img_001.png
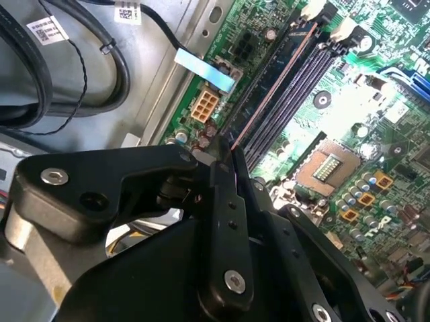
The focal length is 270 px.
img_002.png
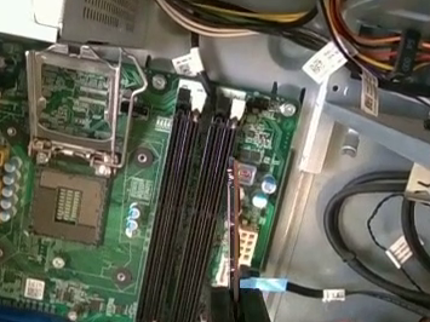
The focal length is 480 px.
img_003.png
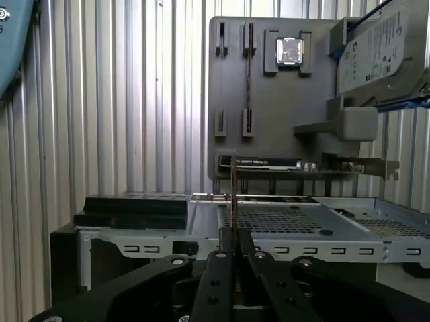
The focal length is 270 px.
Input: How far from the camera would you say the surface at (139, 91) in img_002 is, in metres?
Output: 0.241 meters or so.
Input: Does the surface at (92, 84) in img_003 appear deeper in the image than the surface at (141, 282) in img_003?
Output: Yes
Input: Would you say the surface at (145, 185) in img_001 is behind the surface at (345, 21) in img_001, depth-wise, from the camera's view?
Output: No
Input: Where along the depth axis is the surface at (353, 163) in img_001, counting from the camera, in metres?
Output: Roughly 0.196 meters from the viewpoint.
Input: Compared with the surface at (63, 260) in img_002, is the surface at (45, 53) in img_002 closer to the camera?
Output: Yes
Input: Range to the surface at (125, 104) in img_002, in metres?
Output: Close to 0.258 meters.
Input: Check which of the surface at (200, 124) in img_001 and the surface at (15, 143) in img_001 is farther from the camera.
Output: The surface at (200, 124) in img_001 is the farther one.
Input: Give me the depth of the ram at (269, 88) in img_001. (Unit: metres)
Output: Close to 0.158 meters.
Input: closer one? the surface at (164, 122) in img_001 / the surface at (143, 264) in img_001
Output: The surface at (143, 264) in img_001, I think.
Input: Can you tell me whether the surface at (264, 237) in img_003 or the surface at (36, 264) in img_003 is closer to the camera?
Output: Pretty sure it's the surface at (264, 237) in img_003.
